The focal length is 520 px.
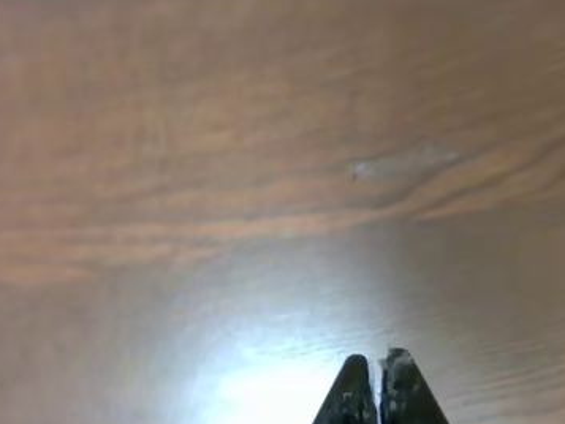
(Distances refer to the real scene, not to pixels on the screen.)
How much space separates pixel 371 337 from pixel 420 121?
6.66 inches

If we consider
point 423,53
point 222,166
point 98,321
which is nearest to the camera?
point 423,53

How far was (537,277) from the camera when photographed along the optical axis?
14.35 inches

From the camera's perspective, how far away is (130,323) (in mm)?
422

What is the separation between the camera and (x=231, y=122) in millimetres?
395

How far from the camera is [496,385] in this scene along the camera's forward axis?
376 mm

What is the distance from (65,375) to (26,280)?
0.081 metres

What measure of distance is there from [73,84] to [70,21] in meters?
0.046

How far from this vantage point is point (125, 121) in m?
0.409

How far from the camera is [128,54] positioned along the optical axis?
404mm

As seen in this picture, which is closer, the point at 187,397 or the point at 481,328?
the point at 481,328

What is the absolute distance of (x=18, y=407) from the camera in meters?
0.443

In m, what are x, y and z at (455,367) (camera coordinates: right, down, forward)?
(0.134, 0.121, 0.381)

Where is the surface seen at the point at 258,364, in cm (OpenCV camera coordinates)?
(-1.7, 11.9, 40.7)

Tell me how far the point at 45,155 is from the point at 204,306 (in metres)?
0.166

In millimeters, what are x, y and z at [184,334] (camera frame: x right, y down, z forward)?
(-74, 96, 415)

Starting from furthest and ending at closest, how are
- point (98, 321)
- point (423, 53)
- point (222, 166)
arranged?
point (98, 321) > point (222, 166) > point (423, 53)

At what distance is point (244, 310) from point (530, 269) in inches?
8.73

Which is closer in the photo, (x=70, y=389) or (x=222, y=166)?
(x=222, y=166)

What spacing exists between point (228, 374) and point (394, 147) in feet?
0.714

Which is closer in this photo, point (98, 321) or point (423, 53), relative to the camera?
point (423, 53)

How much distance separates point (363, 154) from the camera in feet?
1.247

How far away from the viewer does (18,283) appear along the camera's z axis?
43.4cm
